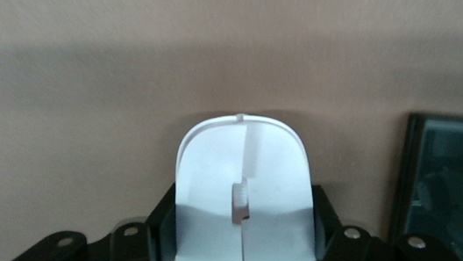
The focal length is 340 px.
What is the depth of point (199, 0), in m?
0.148
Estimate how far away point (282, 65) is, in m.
0.152
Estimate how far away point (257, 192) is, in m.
0.136
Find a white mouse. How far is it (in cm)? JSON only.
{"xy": [244, 201], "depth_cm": 13.6}
